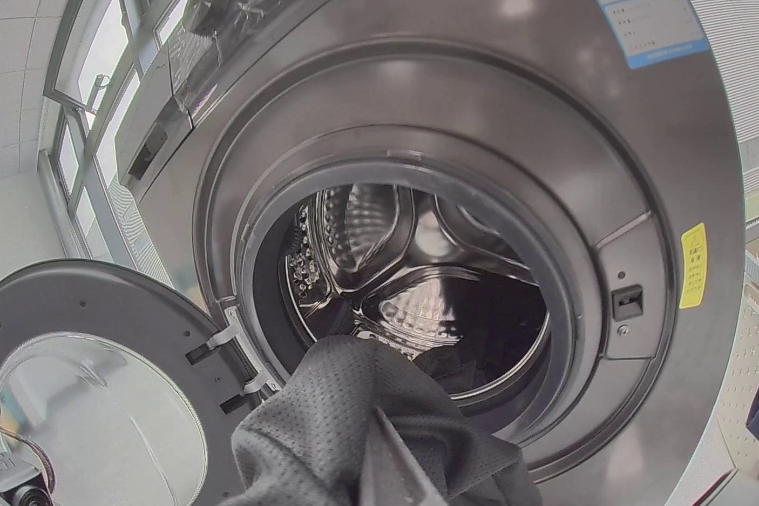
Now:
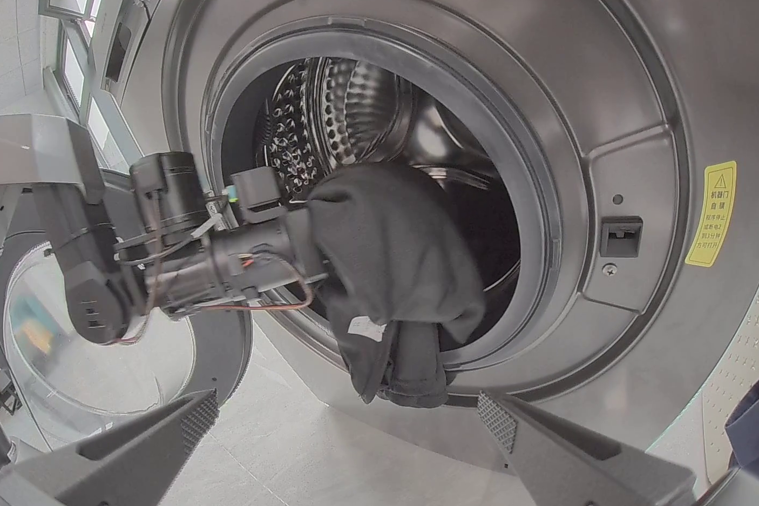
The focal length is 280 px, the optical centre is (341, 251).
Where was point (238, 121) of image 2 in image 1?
[274, 233]
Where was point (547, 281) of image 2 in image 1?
[576, 352]
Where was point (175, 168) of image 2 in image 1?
moved
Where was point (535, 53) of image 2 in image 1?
[552, 177]
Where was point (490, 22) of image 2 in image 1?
[518, 157]
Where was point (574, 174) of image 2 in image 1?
[585, 263]
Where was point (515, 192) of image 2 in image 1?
[543, 284]
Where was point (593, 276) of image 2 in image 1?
[610, 339]
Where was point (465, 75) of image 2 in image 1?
[501, 198]
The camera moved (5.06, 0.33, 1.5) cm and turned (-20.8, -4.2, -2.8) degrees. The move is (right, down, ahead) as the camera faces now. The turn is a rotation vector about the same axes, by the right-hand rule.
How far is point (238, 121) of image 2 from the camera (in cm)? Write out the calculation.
Same point in image 1: (274, 233)
Lens distortion: too large to triangulate
Depth by eye: about 22.9 cm
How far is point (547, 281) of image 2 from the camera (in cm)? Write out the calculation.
Same point in image 1: (576, 352)
Lens distortion: too large to triangulate
Depth by eye: about 14.3 cm
